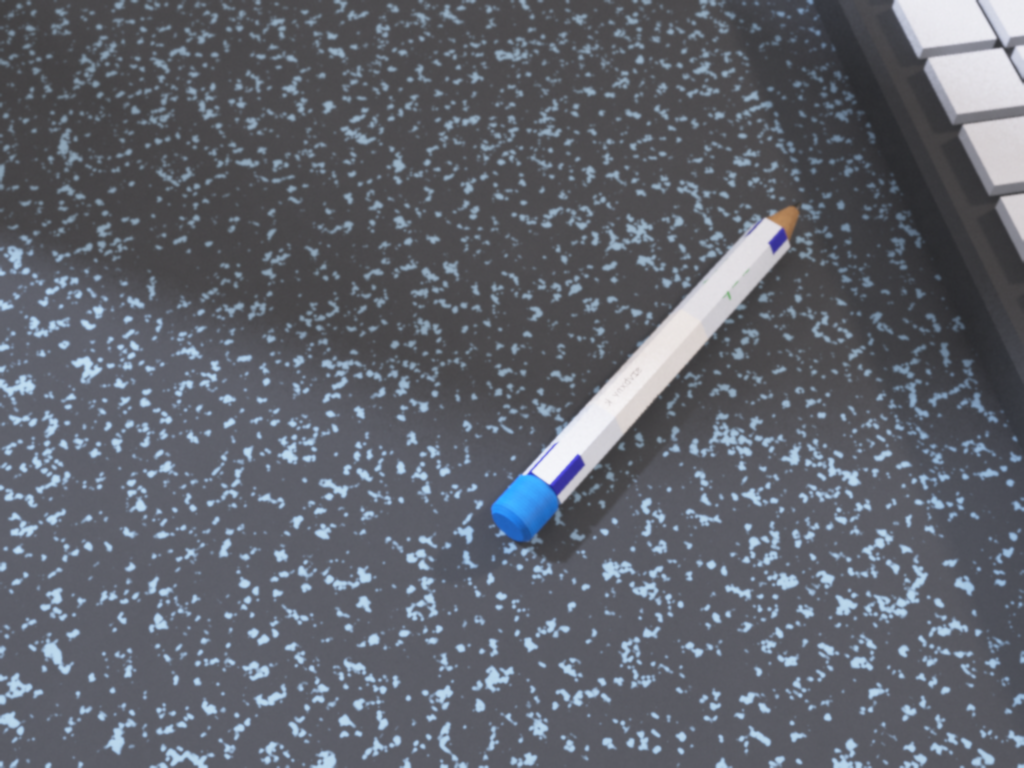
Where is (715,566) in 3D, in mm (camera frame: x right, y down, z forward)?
(35, 31, 218)

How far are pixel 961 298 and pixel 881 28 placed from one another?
66 millimetres

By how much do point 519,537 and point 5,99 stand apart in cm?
15.4

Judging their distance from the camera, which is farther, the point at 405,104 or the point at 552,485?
the point at 405,104

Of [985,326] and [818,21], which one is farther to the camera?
[818,21]

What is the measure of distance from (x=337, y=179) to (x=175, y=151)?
35 millimetres

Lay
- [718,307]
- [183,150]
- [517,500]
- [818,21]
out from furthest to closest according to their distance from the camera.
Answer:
1. [818,21]
2. [183,150]
3. [718,307]
4. [517,500]

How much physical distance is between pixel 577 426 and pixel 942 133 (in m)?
0.098

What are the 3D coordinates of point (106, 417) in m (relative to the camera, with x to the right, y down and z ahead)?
(-0.074, 0.006, 0.234)

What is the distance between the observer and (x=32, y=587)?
0.215m

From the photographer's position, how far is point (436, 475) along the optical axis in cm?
22.7

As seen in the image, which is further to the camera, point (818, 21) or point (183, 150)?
point (818, 21)

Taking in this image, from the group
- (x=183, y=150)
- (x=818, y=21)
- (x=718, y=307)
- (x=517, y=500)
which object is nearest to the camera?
(x=517, y=500)

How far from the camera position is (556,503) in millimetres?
218

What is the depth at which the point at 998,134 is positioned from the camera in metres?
0.250

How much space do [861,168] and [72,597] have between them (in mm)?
175

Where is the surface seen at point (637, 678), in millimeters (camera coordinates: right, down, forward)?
(20, 48, 207)

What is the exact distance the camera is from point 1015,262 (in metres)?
0.237

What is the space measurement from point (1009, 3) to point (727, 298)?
96 mm

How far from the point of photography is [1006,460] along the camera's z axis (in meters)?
0.230

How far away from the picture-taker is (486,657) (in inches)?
8.23

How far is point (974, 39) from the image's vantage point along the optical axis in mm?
265

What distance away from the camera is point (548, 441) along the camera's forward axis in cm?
23.1
